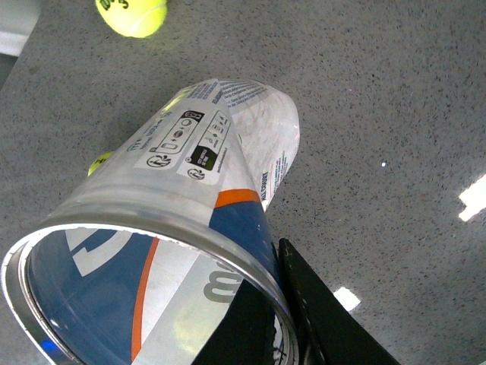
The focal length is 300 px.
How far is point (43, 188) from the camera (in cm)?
41.7
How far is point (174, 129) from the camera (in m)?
0.095
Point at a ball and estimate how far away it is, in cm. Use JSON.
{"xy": [132, 18], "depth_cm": 29.8}
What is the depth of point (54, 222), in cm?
6.9
